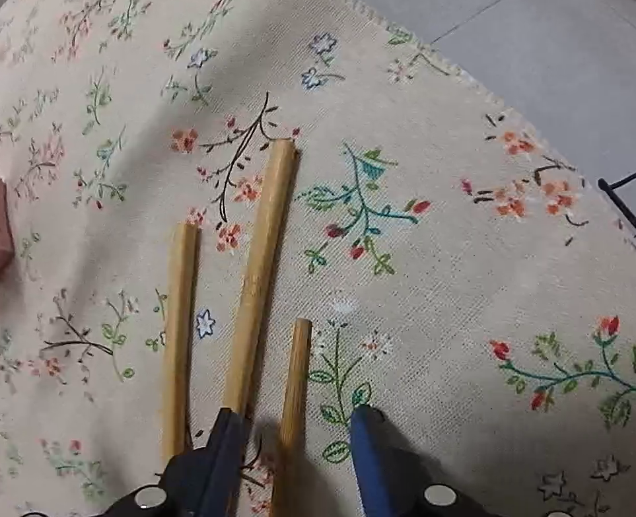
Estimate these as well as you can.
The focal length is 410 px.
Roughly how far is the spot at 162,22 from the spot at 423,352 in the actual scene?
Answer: 20.0 centimeters
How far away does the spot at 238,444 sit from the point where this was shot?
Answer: 9.9 centimeters
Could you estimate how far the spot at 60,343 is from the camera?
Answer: 16.2 centimeters
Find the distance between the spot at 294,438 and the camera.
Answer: 12.1 centimeters
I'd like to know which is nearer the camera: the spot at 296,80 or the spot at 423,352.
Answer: the spot at 423,352
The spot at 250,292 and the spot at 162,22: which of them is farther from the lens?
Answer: the spot at 162,22
